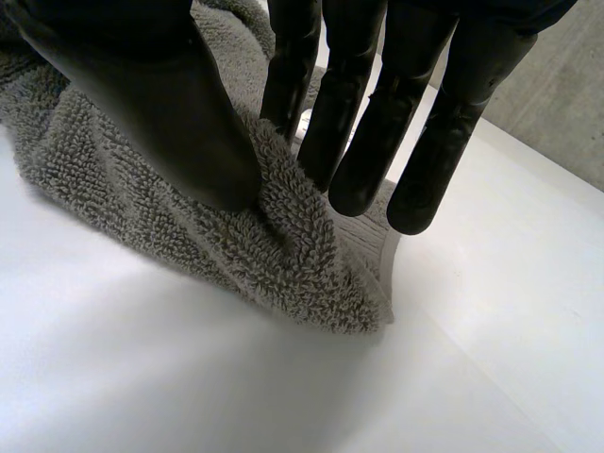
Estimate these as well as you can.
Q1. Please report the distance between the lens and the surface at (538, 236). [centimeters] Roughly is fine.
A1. roughly 32 centimetres

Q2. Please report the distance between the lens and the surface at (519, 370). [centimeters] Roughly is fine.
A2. roughly 18 centimetres

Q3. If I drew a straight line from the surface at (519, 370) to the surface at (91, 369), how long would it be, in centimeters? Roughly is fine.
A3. roughly 18 centimetres

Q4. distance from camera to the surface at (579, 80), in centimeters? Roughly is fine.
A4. roughly 55 centimetres

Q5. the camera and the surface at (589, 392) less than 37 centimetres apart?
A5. yep

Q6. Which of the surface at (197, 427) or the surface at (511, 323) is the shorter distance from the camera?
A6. the surface at (197, 427)

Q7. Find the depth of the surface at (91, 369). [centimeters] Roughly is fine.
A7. roughly 12 centimetres

